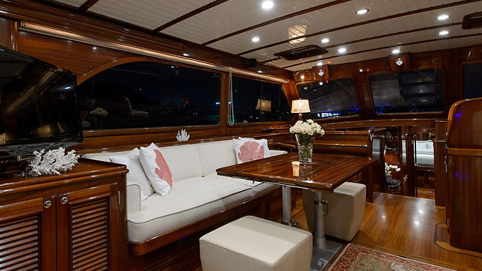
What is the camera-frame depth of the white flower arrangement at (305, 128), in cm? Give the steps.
Edge pixels: (289, 128), (324, 131)
Actual size parallel to the image plane ≈ 32.0 cm
Apparent size = √((324 - 289)² + (131 - 128)²) = 35 px
Focal length ≈ 270 px
Distance = focal length · actual size / apparent size = 270 · 32.0 / 35 = 246.9 cm
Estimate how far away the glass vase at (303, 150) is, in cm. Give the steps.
Edge pixels: (304, 134), (302, 164)
Actual size parallel to the image plane ≈ 28.0 cm
Apparent size = √((304 - 302)² + (164 - 134)²) = 30 px
Distance = focal length · actual size / apparent size = 270 · 28.0 / 30 = 252.0 cm
